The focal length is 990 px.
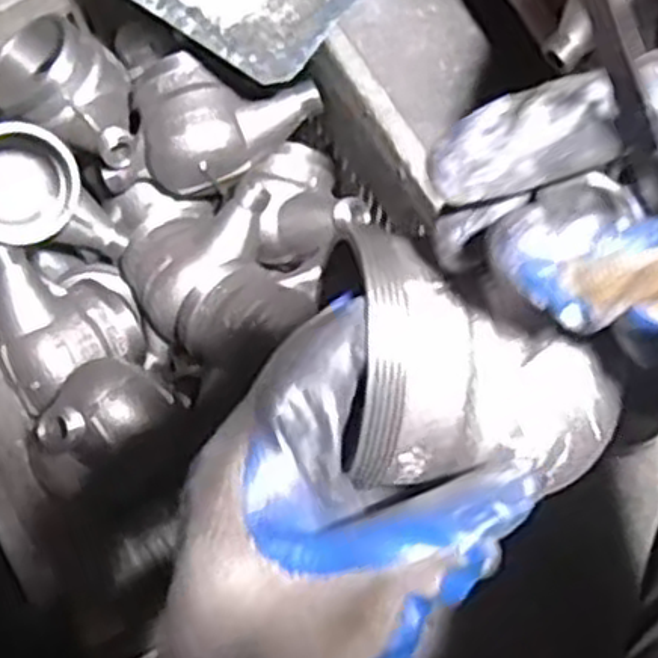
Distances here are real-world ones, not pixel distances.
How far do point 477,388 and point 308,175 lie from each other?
491 mm

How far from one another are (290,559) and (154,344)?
51.3cm

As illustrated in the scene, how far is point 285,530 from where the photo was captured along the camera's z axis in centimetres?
24.3

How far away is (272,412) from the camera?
9.72 inches

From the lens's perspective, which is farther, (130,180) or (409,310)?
(130,180)

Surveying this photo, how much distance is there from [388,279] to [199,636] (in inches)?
4.09

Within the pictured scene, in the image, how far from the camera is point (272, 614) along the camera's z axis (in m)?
0.230

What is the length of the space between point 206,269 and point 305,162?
0.120 meters

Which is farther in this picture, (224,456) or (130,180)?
(130,180)

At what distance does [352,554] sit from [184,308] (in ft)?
1.490

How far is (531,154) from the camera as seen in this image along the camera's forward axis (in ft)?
0.766

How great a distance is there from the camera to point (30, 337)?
2.157 ft

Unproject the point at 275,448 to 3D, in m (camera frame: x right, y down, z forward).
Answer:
(-0.013, 0.030, 0.245)

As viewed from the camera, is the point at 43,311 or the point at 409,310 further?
the point at 43,311

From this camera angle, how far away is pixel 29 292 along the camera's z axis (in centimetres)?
67.1

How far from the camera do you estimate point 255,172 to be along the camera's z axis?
0.720 m

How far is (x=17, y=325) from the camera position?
666mm

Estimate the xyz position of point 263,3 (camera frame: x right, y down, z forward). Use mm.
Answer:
(-44, -214, 645)

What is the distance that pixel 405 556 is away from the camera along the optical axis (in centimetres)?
24.0

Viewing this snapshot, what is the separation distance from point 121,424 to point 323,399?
37.8cm

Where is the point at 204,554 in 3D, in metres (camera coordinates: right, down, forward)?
(-0.030, 0.054, 0.239)
